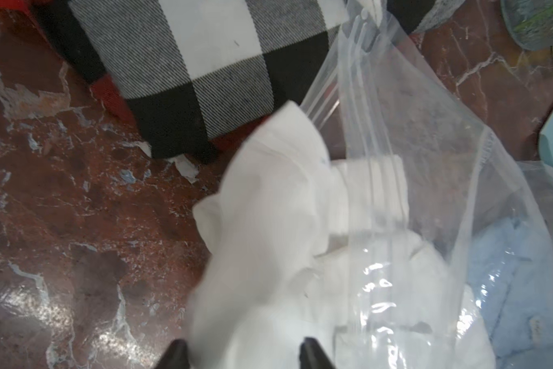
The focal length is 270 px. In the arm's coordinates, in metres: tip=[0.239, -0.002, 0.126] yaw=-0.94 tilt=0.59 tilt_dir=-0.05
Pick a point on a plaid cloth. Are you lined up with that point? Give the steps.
Plaid cloth: pixel (210, 33)
Where the gripper would land: (183, 266)
Gap right in the picture ≈ -0.001 m
Gap up in the picture ≈ 0.123 m
Picture right, in the arm's axes = (cos(yaw), sin(yaw)) = (cos(-0.94), sin(-0.94)) = (0.590, -0.808)
Picture up, in the arm's axes = (-sin(yaw), cos(yaw)) = (0.808, 0.590)
Move = gap right × picture right + gap up × picture up = -0.001 × (0.590, -0.808) + 0.123 × (0.808, 0.590) = (0.099, 0.073) m
Target = tip + move = (0.239, -0.002) + (0.099, 0.073) = (0.338, 0.071) m
Distance to move = √(0.099² + 0.073²) = 0.123 m
Lined up (within 0.02 m)? 0.123 ≥ 0.02, so no
